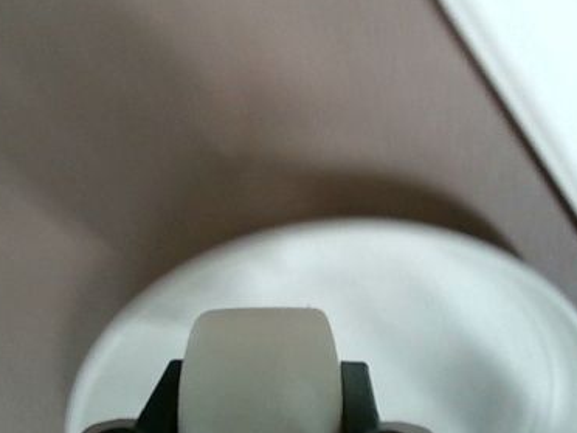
How much distance separates the camera from the bun at (261, 412) (centimeters)?
12.4 cm
Compare the depth of the surface at (514, 325) and the surface at (17, 129); which is closer to the camera?
the surface at (17, 129)
distance camera the surface at (270, 3)
Report lengths in centimeters.
17.8 cm
Depth estimate for the surface at (405, 135), please. Report lengths in centimeters.
19.8 cm
Tell me: the surface at (337, 323) or the surface at (303, 322), which is nearer the camera?
the surface at (303, 322)
